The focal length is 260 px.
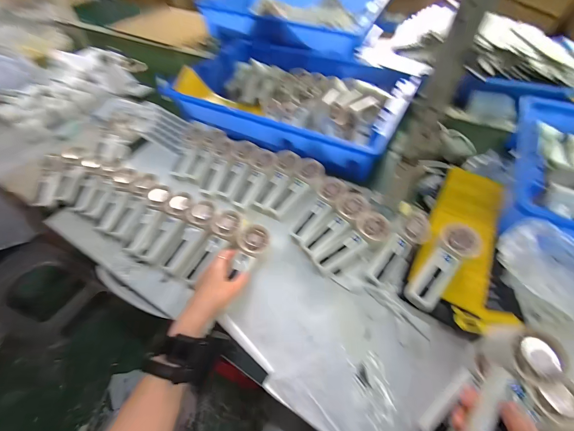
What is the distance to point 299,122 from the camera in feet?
2.35

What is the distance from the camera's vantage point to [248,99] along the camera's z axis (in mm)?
877

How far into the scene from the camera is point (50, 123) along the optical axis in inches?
35.22

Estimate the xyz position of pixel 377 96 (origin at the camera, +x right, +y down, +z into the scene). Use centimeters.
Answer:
(25.5, -33.7, 72.9)

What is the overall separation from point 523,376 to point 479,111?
0.81 m

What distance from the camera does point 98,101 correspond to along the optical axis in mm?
886

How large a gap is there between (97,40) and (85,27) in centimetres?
10.3

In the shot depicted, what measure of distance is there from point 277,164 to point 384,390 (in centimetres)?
46.9

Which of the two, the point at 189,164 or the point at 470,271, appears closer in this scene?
the point at 470,271

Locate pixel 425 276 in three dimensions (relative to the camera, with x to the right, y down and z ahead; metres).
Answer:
(0.221, 0.097, 0.413)

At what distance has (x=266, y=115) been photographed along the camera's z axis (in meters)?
0.79

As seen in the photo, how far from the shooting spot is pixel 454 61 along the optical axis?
0.81 m

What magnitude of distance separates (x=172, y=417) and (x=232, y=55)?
1.09 m

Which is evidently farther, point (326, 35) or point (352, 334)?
point (326, 35)

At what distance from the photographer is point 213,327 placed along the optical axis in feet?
1.43

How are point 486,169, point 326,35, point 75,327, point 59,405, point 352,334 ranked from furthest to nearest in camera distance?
1. point 75,327
2. point 59,405
3. point 326,35
4. point 486,169
5. point 352,334

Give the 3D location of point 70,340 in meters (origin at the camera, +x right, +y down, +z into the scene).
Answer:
(-0.949, 0.549, 1.130)

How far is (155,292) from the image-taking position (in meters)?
0.49

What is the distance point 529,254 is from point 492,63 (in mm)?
733

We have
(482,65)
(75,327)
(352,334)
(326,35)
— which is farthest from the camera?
(75,327)

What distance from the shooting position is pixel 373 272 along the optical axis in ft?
1.49

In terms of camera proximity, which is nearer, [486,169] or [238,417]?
[486,169]

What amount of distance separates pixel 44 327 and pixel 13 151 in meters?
0.70
